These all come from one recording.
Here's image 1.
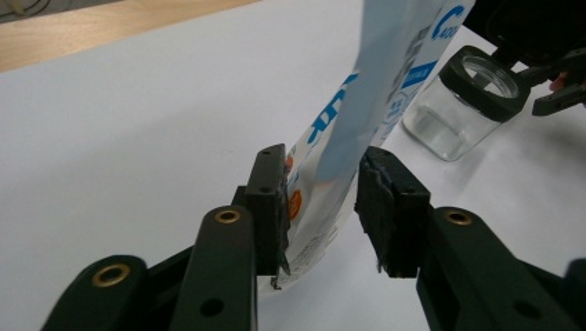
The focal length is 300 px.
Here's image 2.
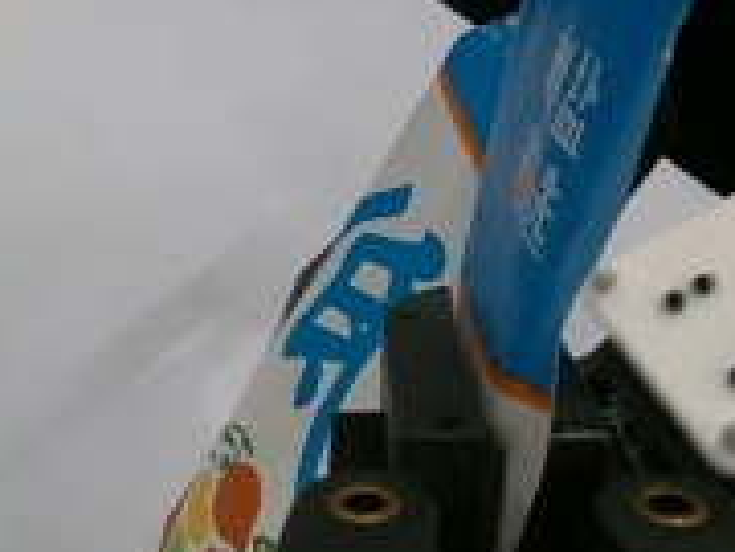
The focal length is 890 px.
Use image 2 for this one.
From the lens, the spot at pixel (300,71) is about 504 mm away.
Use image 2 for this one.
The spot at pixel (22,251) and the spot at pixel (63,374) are 61 mm apart.
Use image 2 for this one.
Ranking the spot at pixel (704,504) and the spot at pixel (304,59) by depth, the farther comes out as the spot at pixel (304,59).
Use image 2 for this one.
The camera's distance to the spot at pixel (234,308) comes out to 382 mm.
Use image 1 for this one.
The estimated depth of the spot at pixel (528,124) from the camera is 399 mm.
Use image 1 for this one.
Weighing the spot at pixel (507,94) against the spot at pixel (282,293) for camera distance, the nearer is the spot at pixel (282,293).
